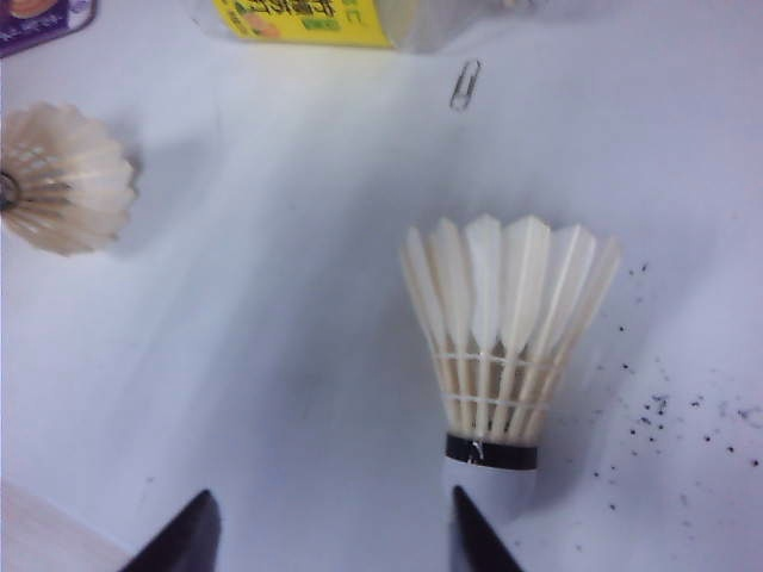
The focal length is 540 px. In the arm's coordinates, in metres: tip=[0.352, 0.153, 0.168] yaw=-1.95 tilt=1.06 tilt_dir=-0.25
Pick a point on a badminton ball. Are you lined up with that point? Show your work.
Badminton ball: at (67, 196)
Where the gripper would land, going straight down: (425, 533)
Error right in the picture ~ -0.157 m
Error up in the picture ~ 0.137 m
Picture right, in the arm's axes = (cos(yaw), sin(yaw)) = (cos(-1.95), sin(-1.95)) = (-0.370, -0.929)
Picture up, in the arm's axes = (-sin(yaw), cos(yaw)) = (0.929, -0.370)
Move = error right * picture right + error up * picture up = -0.157 * (-0.370, -0.929) + 0.137 * (0.929, -0.370) = (0.185, 0.095) m
Goal = tip + move = (0.352, 0.153) + (0.185, 0.095) = (0.537, 0.248) m
Length of the move = sqrt(0.185**2 + 0.095**2) = 0.208 m
Lined up (within 0.02 m)? 0.208 >= 0.02, so no
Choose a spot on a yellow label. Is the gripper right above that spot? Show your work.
Yellow label: at (287, 20)
Where the gripper would land, going straight down: (425, 533)
Error right in the picture ~ -0.054 m
Error up in the picture ~ 0.214 m
Picture right, in the arm's axes = (cos(yaw), sin(yaw)) = (cos(-1.95), sin(-1.95)) = (-0.370, -0.929)
Picture up, in the arm's axes = (-sin(yaw), cos(yaw)) = (0.929, -0.370)
Move = error right * picture right + error up * picture up = -0.054 * (-0.370, -0.929) + 0.214 * (0.929, -0.370) = (0.219, -0.029) m
Goal = tip + move = (0.352, 0.153) + (0.219, -0.029) = (0.571, 0.124) m
Length of the move = sqrt(0.219**2 + (-0.029)**2) = 0.221 m
Lined up (within 0.02 m)? 0.221 >= 0.02, so no
